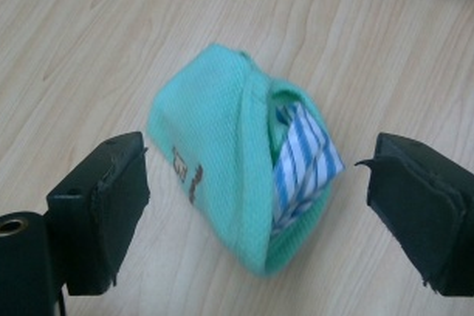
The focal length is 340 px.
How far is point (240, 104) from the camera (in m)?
0.189
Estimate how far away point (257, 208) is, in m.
0.159
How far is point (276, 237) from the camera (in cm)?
19.5
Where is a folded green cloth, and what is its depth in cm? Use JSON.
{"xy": [239, 166], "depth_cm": 17.4}
